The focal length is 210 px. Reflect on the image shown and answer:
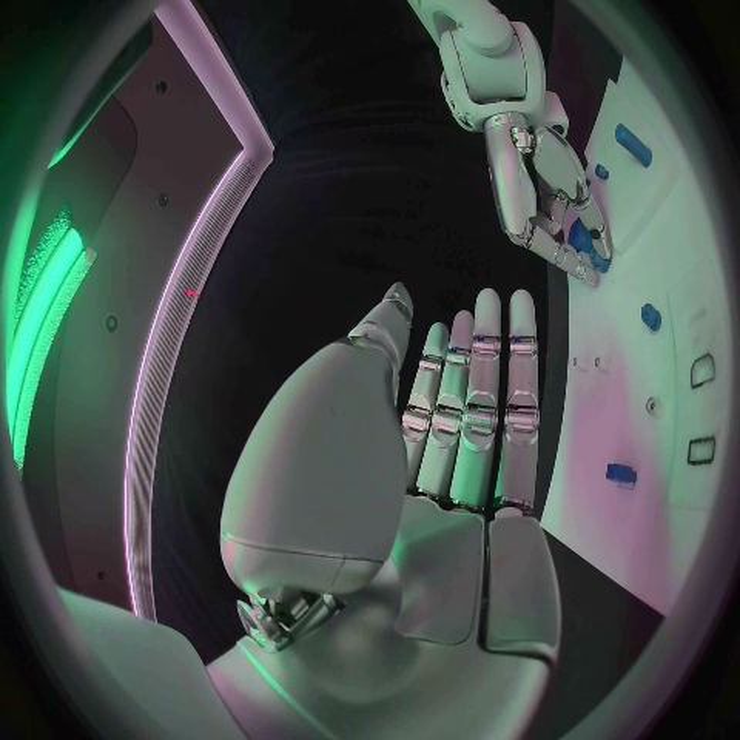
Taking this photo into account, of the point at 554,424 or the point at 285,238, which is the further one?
the point at 285,238

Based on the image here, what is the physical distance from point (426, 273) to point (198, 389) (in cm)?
118.2

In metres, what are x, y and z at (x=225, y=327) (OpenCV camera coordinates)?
(-0.751, -0.172, 0.892)

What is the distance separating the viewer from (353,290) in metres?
0.735

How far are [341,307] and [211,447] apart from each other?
0.802 metres

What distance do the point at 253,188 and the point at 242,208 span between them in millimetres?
161

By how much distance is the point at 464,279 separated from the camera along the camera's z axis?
63.6 centimetres

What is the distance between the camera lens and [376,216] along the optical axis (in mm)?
785

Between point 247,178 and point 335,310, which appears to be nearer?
point 335,310

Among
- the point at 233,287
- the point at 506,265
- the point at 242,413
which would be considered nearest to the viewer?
the point at 506,265

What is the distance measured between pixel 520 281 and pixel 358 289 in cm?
57.1

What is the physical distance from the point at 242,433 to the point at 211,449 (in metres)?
0.243

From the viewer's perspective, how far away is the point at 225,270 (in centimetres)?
99.5

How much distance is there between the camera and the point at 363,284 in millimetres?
731

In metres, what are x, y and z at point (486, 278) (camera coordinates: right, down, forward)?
(0.375, -0.246, 0.618)

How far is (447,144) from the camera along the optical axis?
78.9 cm

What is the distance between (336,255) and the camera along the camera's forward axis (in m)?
0.793

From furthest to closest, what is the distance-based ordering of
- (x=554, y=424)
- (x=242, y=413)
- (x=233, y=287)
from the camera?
(x=233, y=287), (x=242, y=413), (x=554, y=424)

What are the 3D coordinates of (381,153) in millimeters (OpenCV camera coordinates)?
(37, -914, 877)

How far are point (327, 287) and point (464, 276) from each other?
1.642 feet

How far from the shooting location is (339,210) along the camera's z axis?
84.8 centimetres

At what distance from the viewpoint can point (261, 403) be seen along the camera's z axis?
745 millimetres

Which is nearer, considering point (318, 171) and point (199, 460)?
point (199, 460)
